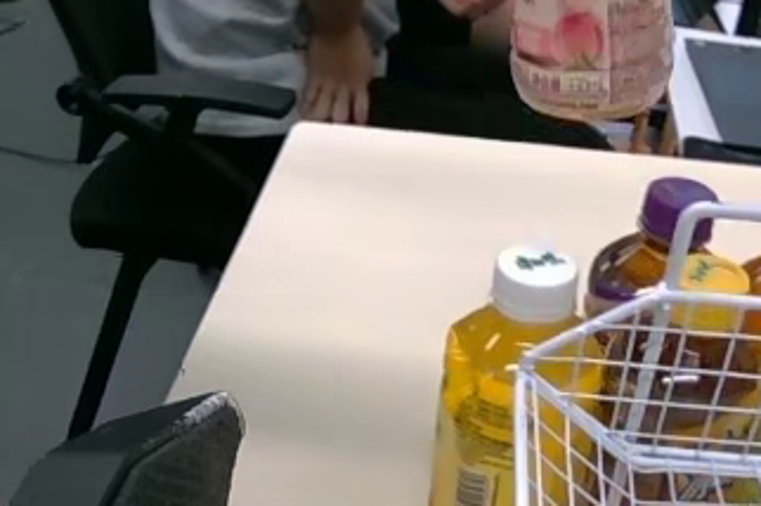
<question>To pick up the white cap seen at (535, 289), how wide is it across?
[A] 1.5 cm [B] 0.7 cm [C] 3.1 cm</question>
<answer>C</answer>
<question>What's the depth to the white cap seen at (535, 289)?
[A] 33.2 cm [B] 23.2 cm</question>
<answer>A</answer>
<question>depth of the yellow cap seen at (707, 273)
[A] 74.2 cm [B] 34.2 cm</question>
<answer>B</answer>
